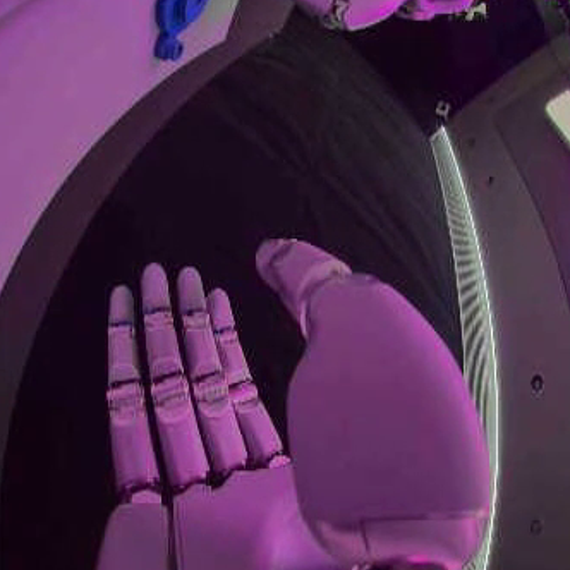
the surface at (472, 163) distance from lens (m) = 1.71
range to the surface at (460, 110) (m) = 1.89
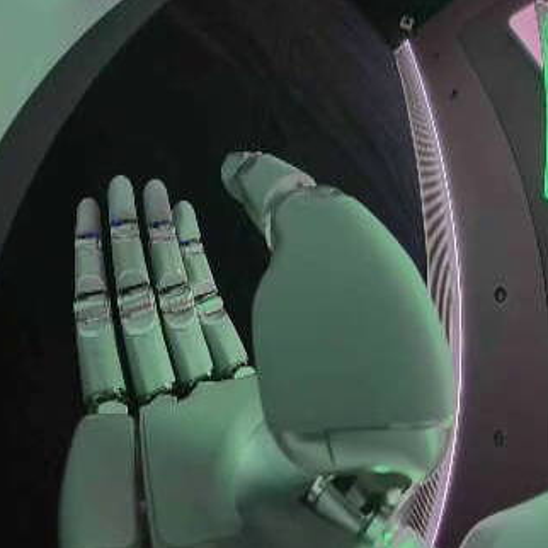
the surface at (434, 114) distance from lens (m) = 1.61
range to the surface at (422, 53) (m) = 1.65
